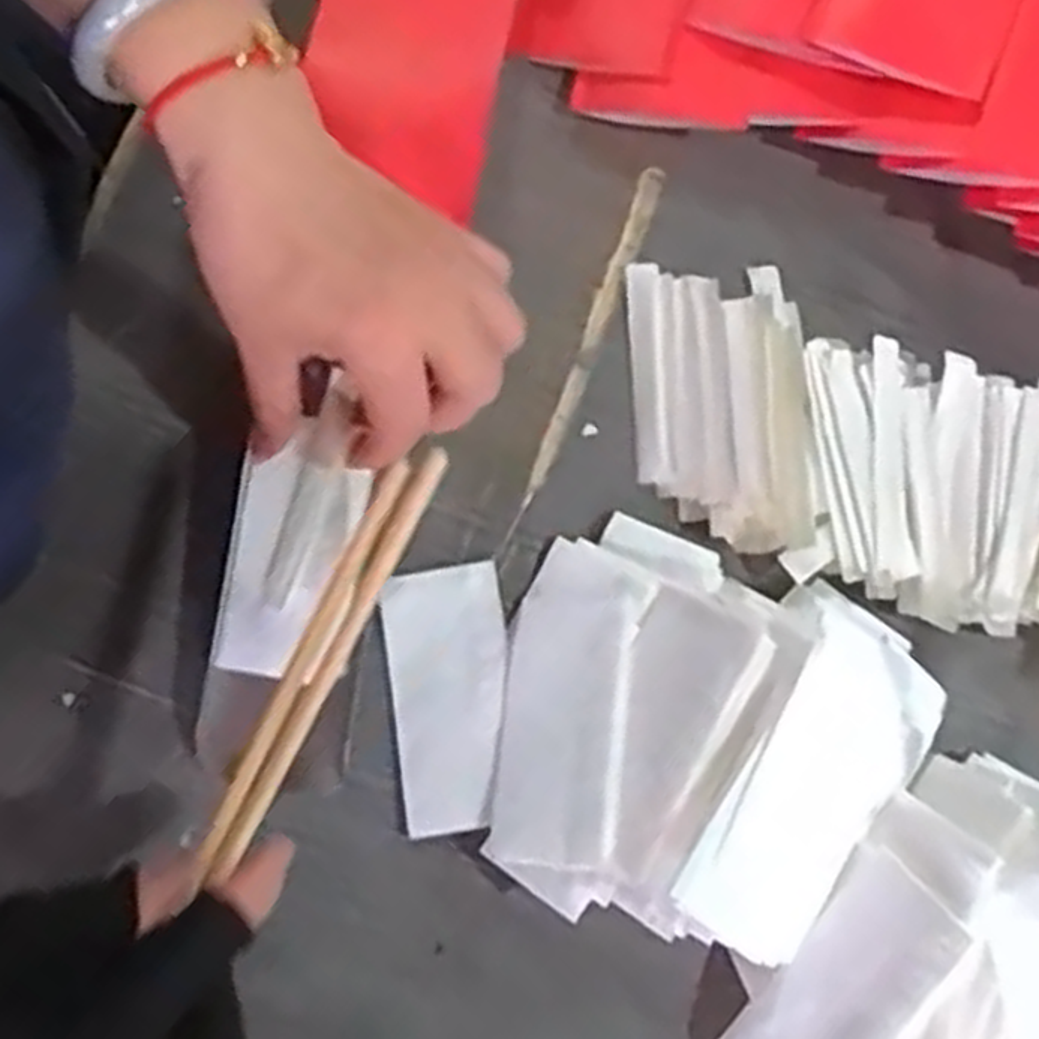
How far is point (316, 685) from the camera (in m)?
0.339
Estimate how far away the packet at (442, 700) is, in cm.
43.5
